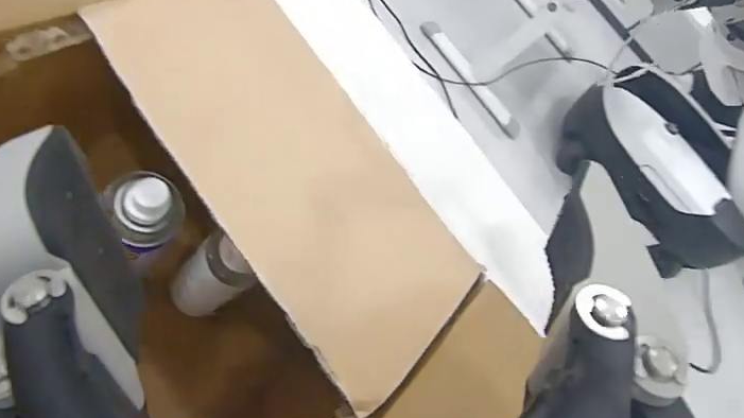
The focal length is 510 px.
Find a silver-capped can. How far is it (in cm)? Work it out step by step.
Pixel: (144, 208)
Edge pixels: (127, 173), (164, 247)
Size in the image = √((164 - 127)² + (247 - 173)²) = 83 px
Real size ≈ 4.5 cm
Distance from the camera = focal length × real size / size in the image = 510 × 4.5 / 83 = 27.7 cm
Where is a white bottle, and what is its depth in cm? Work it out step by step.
Pixel: (205, 272)
Edge pixels: (190, 256), (226, 303)
Size in the image = √((226 - 190)² + (303 - 256)²) = 59 px
Real size ≈ 3.7 cm
Distance from the camera = focal length × real size / size in the image = 510 × 3.7 / 59 = 32.0 cm
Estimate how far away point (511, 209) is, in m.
0.60
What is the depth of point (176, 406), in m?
0.32
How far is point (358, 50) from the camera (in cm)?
58.3
